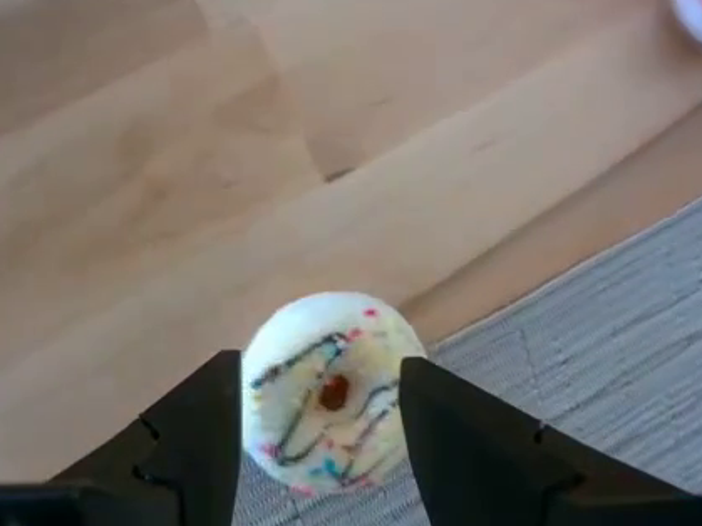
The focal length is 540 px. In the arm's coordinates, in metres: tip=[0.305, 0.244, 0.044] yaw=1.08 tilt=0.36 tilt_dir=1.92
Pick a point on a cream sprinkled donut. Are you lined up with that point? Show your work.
Cream sprinkled donut: at (329, 392)
Where the gripper would land: (311, 364)
Offset right in the image: about 0.003 m
Offset up in the image: about -0.006 m
Image right, in the arm's axes = (cos(yaw), sin(yaw)) = (cos(1.08), sin(1.08)) = (0.471, 0.882)
Image up, in the arm's axes = (-sin(yaw), cos(yaw)) = (-0.882, 0.471)
Move = offset right * image right + offset up * image up = 0.003 * (0.471, 0.882) + (-0.006) * (-0.882, 0.471) = (0.007, 0.000) m
New position = tip + move = (0.305, 0.244) + (0.007, 0.000) = (0.312, 0.244) m
Distance to move = sqrt(0.007^2 + 0.000^2) = 0.007 m
Lined up (within 0.02 m)? 0.007 < 0.02, so yes
